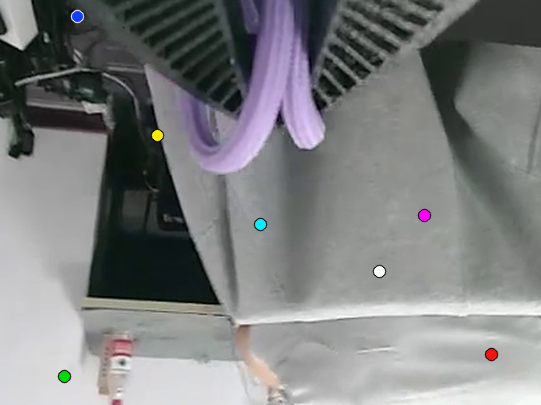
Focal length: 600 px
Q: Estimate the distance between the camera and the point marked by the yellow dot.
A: about 193.4 cm
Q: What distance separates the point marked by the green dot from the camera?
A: about 164.7 cm
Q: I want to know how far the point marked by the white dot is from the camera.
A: about 67.8 cm
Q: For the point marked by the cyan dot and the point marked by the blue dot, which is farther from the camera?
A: the point marked by the blue dot
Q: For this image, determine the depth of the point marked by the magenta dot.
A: about 69.5 cm
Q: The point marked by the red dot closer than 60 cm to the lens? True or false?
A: false
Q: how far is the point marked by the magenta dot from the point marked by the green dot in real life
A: about 130.7 cm
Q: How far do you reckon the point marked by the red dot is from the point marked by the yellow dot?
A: about 136.3 cm
